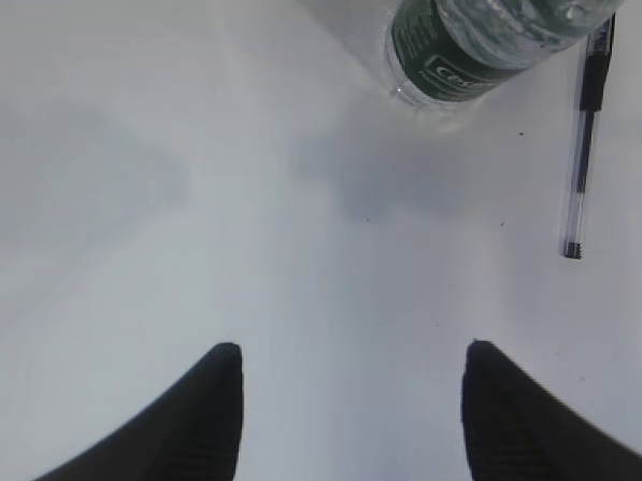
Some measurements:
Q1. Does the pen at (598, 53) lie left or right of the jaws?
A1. right

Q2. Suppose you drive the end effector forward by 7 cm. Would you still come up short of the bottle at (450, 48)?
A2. yes

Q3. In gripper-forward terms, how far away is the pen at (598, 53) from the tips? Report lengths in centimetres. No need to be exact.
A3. 22 cm

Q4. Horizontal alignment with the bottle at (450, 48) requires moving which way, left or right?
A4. right

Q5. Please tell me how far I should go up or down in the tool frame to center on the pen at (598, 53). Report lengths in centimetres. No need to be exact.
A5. 6 cm up

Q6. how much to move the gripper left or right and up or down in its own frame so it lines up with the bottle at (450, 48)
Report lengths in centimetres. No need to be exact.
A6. 4 cm to the right; 7 cm up

